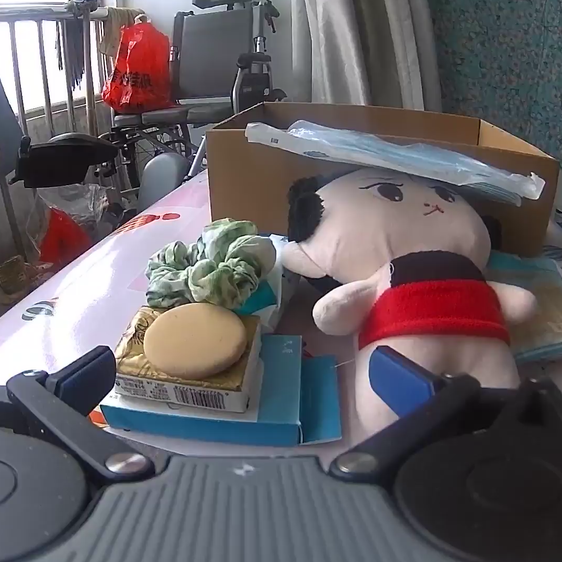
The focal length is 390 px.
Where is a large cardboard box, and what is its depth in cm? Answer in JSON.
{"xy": [252, 178], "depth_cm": 37.0}
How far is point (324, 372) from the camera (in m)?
0.24
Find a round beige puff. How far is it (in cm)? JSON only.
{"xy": [193, 341], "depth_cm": 18.2}
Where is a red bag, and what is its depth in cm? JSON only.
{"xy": [138, 83], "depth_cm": 117.2}
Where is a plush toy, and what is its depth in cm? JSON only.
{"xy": [397, 249], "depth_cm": 21.9}
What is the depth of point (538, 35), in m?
1.14
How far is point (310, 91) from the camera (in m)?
1.38
